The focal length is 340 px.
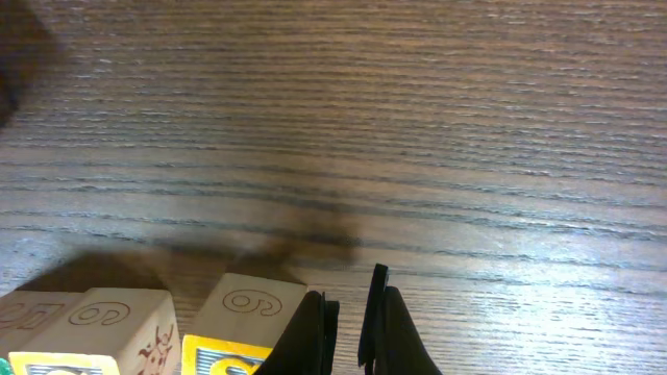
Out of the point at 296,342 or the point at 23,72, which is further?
the point at 23,72

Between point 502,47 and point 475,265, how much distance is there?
0.07 metres

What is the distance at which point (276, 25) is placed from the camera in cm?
9.2

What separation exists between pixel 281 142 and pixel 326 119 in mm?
15

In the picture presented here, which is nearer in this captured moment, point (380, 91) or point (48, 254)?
point (380, 91)

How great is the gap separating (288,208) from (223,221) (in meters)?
0.02

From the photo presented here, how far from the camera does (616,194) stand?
0.331ft

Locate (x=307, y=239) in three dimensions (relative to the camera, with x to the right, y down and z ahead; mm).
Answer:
(-7, 17, 111)

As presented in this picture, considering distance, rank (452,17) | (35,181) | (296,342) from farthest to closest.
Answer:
(35,181)
(452,17)
(296,342)

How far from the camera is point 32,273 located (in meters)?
0.12

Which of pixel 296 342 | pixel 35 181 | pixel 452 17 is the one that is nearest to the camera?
pixel 296 342

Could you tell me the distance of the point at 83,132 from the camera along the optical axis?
4.10 inches

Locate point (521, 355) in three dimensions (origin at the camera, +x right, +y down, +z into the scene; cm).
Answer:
(6.8, 6.0, 11.9)

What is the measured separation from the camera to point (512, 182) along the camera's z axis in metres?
0.10

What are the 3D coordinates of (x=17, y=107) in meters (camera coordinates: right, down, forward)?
(-0.096, -0.024, 0.103)

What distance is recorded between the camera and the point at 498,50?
91mm

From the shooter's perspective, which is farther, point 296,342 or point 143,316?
point 143,316

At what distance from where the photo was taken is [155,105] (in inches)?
3.96

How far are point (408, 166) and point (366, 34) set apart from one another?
0.04 meters

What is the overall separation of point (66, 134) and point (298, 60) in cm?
7.7

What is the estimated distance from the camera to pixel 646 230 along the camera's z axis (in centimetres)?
10.4

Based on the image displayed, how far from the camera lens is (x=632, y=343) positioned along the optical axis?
11.6cm

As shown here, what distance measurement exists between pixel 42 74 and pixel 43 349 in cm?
7.8
